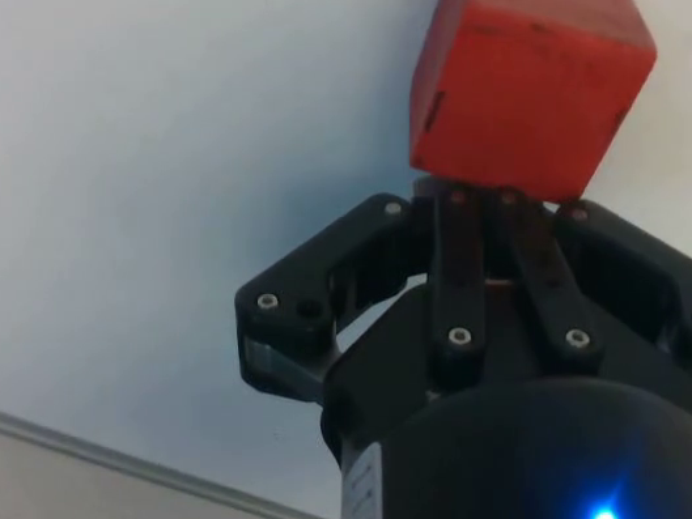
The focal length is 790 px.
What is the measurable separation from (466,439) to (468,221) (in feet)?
0.251

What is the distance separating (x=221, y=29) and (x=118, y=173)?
2.86 inches

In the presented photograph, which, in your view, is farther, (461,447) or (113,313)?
(113,313)

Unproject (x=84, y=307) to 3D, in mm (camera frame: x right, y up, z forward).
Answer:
(-112, -21, 346)

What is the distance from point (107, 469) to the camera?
1.405ft

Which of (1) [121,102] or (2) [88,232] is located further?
(2) [88,232]

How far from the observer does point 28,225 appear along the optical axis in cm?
31.7

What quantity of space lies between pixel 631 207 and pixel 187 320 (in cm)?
18.9

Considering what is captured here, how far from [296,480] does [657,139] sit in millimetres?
259

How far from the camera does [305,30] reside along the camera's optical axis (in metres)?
0.256

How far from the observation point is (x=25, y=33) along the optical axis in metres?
0.263

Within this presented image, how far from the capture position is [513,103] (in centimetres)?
20.1

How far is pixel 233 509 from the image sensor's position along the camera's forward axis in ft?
1.476

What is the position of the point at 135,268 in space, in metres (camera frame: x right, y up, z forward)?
(-0.086, -0.004, 0.330)

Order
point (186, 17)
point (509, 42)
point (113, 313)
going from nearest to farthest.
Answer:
point (509, 42), point (186, 17), point (113, 313)

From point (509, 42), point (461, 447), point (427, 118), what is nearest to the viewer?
point (461, 447)

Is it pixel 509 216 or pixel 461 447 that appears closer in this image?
pixel 461 447

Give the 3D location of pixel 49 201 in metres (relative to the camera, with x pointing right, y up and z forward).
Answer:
(-0.113, 0.022, 0.309)

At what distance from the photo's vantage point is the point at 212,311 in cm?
34.4

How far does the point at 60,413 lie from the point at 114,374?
0.045m

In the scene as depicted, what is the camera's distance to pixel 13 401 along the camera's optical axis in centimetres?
39.2

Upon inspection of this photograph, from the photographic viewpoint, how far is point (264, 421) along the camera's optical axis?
39.4 cm

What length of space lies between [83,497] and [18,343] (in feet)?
0.422
